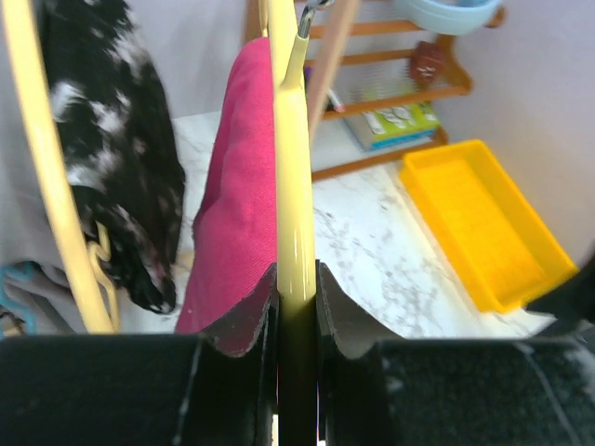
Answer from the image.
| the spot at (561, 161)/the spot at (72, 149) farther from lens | spot at (561, 161) |
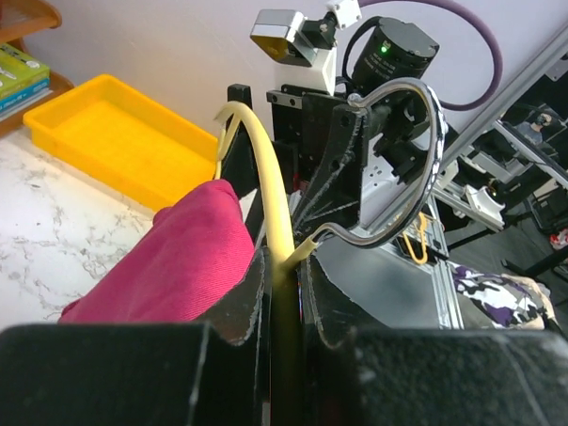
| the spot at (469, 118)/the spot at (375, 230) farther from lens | spot at (375, 230) |
